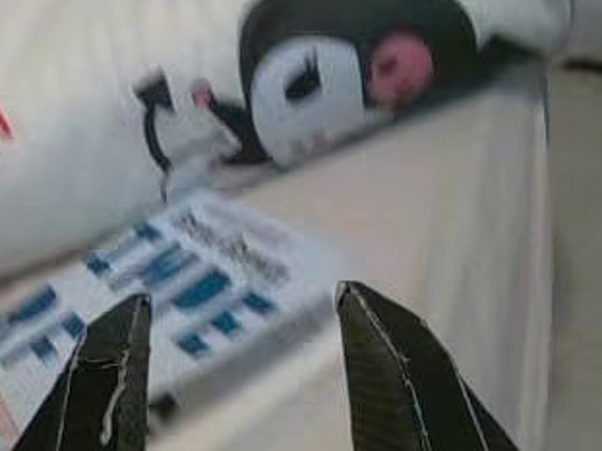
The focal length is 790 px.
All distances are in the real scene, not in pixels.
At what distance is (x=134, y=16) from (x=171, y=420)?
21.0cm

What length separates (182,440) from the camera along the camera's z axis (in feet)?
1.008

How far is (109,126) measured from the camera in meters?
0.385

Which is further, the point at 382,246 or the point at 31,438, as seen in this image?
the point at 382,246

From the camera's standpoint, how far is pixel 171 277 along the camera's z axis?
14.11 inches

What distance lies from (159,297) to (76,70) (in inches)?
5.01

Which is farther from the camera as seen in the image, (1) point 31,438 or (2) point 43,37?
(2) point 43,37

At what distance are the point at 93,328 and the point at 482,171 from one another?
0.361 metres

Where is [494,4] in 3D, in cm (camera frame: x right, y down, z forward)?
(10.1, -11.7, 43.3)

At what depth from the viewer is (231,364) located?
32.9 centimetres

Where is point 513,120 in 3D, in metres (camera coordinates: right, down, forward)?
(0.121, -0.061, 0.477)

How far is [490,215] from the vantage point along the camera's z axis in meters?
0.415

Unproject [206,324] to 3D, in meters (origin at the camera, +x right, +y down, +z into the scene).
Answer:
(-0.038, 0.039, 0.319)

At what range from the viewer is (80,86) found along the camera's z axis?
15.12 inches

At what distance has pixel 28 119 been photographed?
377 mm

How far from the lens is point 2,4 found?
1.390 ft

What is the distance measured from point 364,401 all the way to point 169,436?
224mm

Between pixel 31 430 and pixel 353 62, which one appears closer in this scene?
pixel 31 430

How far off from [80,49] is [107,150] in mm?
55

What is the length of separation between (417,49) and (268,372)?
194 mm

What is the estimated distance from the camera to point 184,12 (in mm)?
401
